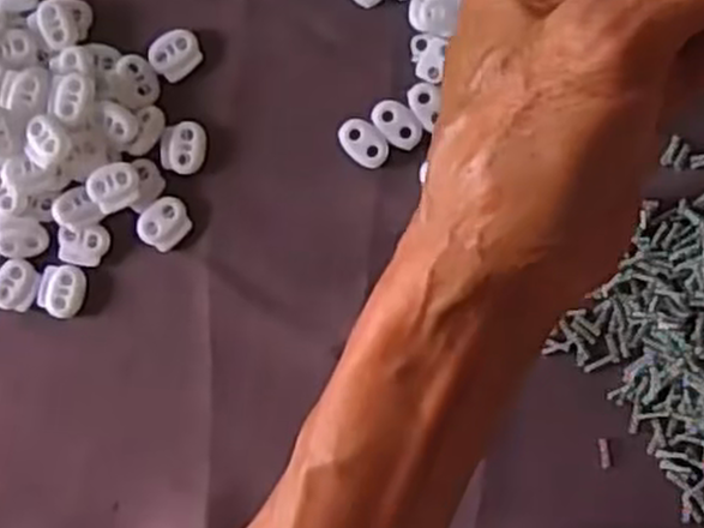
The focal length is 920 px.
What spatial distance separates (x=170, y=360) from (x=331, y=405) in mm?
165

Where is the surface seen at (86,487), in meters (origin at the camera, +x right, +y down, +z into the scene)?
(-0.111, 0.094, 0.390)

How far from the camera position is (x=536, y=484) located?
379 mm

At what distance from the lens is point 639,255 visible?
14.72 inches

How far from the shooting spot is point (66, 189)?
15.26 inches

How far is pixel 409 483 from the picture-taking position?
249mm

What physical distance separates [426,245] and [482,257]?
0.047 feet

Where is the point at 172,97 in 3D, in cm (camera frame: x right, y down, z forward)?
(-7.7, -7.1, 39.0)

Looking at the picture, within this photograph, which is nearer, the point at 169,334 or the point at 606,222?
the point at 606,222

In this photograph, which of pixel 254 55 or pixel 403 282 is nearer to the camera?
pixel 403 282

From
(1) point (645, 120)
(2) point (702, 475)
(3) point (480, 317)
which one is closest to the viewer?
(1) point (645, 120)

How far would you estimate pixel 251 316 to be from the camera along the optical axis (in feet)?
1.283

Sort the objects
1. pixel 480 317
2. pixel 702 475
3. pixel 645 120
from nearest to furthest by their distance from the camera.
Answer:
1. pixel 645 120
2. pixel 480 317
3. pixel 702 475

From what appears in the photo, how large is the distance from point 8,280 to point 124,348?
0.057 m

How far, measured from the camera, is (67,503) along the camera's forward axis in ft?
1.280

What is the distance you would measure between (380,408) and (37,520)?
0.718 feet

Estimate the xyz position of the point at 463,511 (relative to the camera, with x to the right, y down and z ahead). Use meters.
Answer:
(0.045, 0.100, 0.383)

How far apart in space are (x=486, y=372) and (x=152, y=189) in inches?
7.89

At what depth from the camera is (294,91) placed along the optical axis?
0.391m

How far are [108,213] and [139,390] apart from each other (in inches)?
3.00

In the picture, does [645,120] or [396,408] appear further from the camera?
[396,408]

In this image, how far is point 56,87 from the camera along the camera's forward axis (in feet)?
1.236

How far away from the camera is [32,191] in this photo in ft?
1.251
